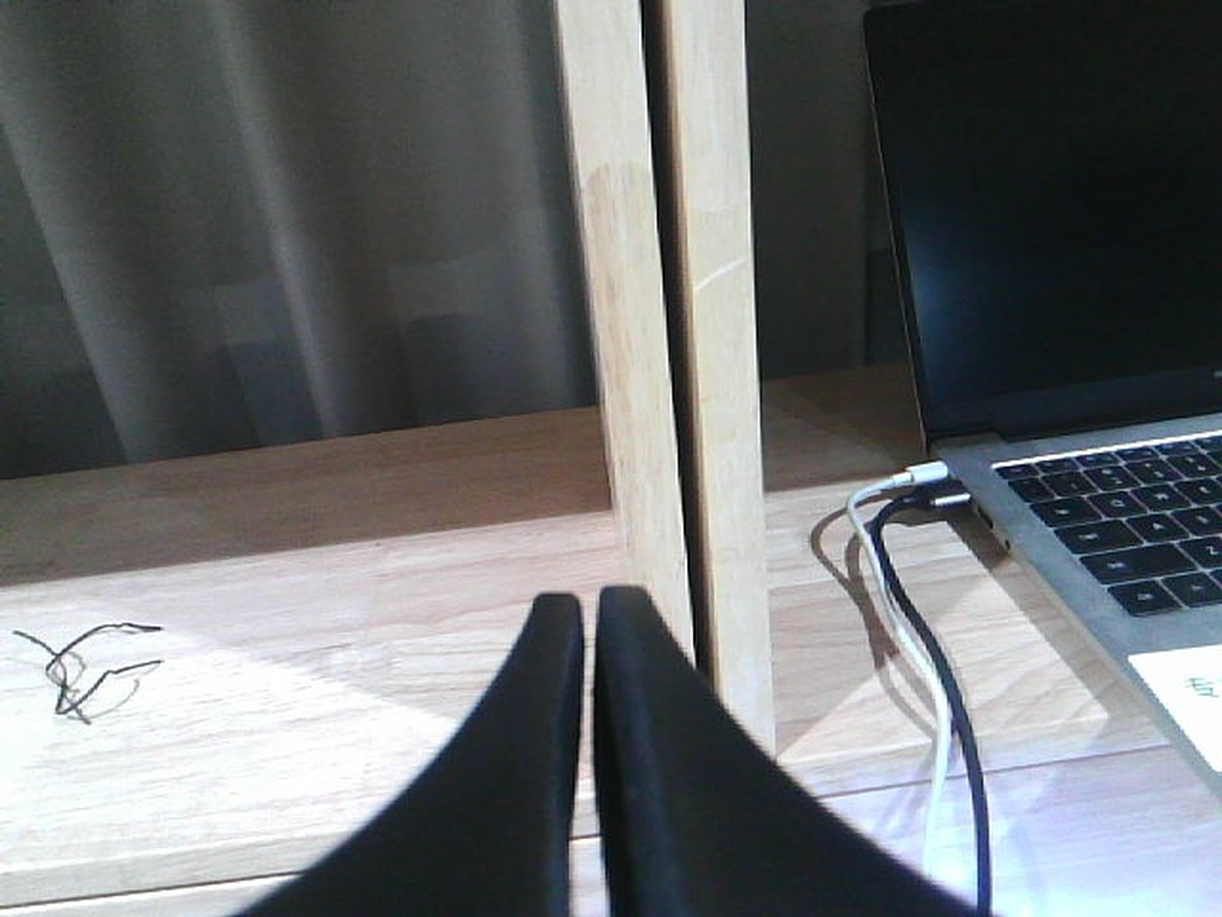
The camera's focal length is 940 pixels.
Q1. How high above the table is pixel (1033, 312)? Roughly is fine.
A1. 7 centimeters

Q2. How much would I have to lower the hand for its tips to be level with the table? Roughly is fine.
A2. 17 centimeters

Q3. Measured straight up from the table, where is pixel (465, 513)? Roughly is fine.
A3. 0 centimeters

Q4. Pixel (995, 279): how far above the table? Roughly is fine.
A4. 8 centimeters

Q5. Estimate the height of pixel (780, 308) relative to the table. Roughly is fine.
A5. 2 centimeters

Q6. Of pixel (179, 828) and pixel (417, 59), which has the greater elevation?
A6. Pixel (417, 59)

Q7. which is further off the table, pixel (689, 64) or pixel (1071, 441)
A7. Pixel (689, 64)

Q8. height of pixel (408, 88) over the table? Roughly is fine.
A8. 19 centimeters

